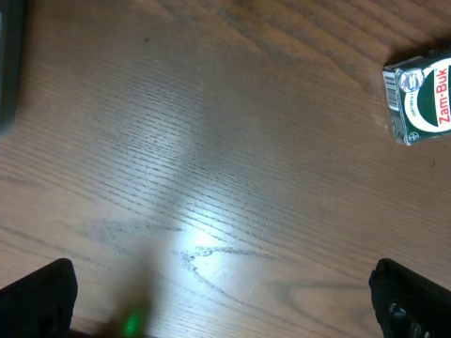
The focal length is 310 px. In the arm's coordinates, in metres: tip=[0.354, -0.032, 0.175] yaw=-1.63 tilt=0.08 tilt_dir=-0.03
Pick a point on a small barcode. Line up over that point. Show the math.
Small barcode: at (388, 74)
Spot straight below the gripper: (220, 131)
Gap right in the image: about 0.130 m
Gap up in the image: about 0.051 m
Image right, in the arm's axes = (cos(yaw), sin(yaw)) = (cos(-1.63), sin(-1.63)) = (-0.059, -0.998)
Image up, in the arm's axes = (-sin(yaw), cos(yaw)) = (0.998, -0.059)
Move = gap right * image right + gap up * image up = 0.130 * (-0.059, -0.998) + 0.051 * (0.998, -0.059) = (0.043, -0.133) m
Target = tip + move = (0.354, -0.032) + (0.043, -0.133) = (0.397, -0.165) m
Length of the move = sqrt(0.043^2 + (-0.133)^2) = 0.140 m
Lined up before moving (within 0.02 m)? 0.140 >= 0.02, so no
